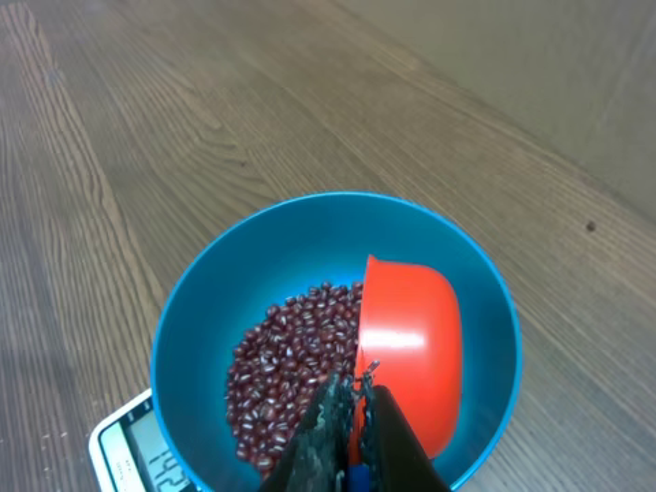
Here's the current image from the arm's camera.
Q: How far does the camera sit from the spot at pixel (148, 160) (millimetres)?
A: 453 millimetres
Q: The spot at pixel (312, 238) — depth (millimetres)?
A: 274 millimetres
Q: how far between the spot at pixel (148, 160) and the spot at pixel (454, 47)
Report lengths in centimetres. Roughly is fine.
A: 35 centimetres
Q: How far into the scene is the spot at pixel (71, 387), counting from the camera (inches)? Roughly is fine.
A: 12 inches
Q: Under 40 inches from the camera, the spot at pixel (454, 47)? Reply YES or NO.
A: YES
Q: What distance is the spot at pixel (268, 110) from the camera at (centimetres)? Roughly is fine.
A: 49 centimetres
